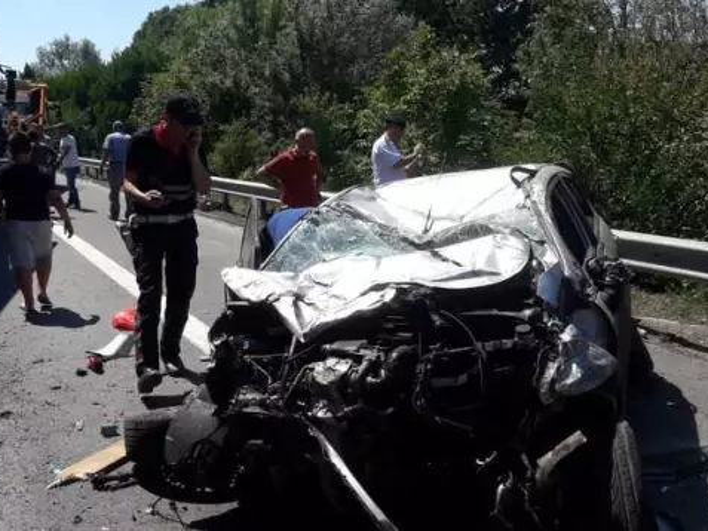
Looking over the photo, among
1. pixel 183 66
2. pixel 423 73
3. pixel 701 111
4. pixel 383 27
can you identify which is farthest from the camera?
pixel 183 66

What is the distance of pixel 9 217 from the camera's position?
988 cm

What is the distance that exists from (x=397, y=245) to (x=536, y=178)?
44.9 inches

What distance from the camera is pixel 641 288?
10980 millimetres

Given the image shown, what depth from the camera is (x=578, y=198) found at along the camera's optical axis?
6691mm

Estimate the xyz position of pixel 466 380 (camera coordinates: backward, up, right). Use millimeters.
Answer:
(-4091, -438, 429)

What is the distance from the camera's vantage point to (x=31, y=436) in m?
5.96

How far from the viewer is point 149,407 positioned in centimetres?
628

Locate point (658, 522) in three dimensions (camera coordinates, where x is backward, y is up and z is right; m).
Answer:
(-4.35, -1.03, 1.22)

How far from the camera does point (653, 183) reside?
1223 centimetres

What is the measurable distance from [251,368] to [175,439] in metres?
0.44

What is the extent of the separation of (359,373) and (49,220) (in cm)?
679

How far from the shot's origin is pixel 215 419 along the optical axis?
14.6 feet

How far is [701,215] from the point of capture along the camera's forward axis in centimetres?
1165

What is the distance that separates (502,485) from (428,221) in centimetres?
194

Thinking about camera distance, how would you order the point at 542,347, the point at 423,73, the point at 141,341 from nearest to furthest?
the point at 542,347 < the point at 141,341 < the point at 423,73

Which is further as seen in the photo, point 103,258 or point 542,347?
point 103,258

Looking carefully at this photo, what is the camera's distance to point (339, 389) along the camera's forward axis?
13.4 feet

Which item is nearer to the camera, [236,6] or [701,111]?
[701,111]

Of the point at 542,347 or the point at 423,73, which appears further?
the point at 423,73

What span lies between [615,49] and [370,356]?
12.5 metres

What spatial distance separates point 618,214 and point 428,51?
8.99m

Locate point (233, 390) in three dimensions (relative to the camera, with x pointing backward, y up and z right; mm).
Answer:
(-4487, -528, -506)
